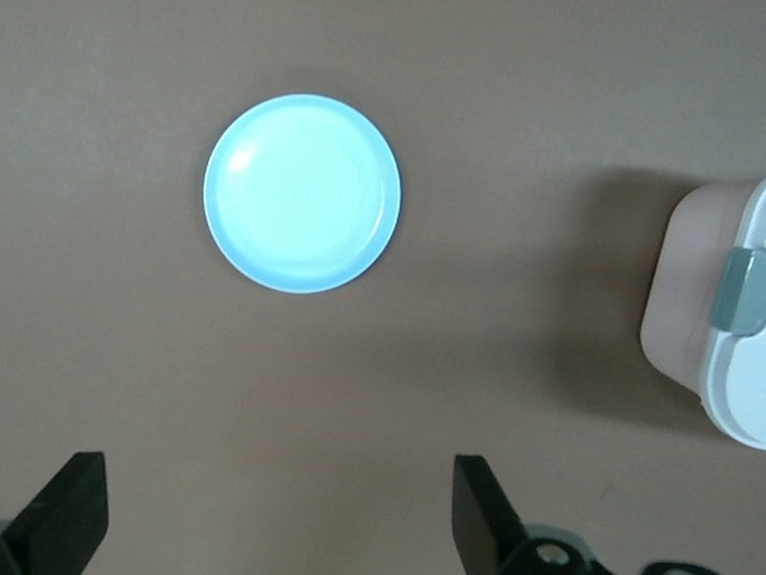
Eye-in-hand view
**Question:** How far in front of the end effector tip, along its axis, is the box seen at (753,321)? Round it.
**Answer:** 28 cm.

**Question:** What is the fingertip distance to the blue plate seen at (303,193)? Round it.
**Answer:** 43 cm.

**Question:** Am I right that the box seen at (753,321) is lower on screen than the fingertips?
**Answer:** No.

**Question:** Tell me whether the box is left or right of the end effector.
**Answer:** Right.

